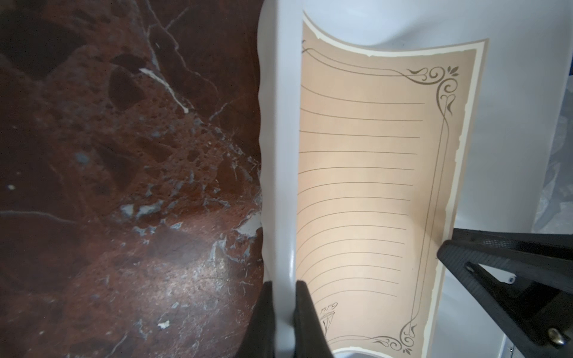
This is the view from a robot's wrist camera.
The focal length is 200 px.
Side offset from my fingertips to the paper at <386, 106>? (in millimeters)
77 millimeters to the right
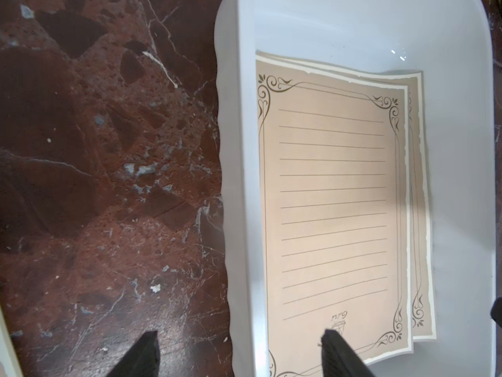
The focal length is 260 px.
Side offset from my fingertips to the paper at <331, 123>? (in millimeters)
81 millimeters to the right
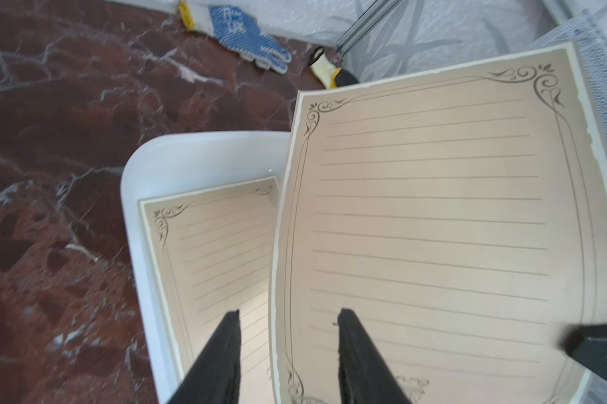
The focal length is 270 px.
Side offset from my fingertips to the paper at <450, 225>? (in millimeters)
97 millimeters to the right
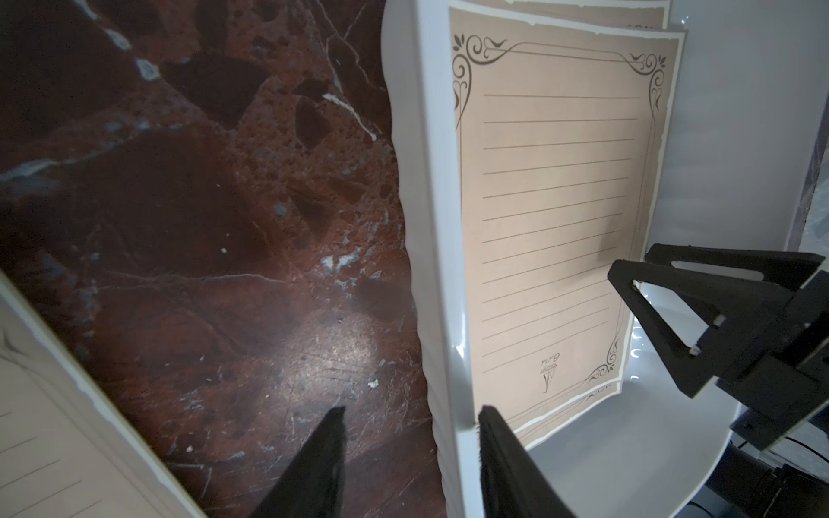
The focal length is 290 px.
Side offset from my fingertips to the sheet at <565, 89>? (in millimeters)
88 millimeters to the right
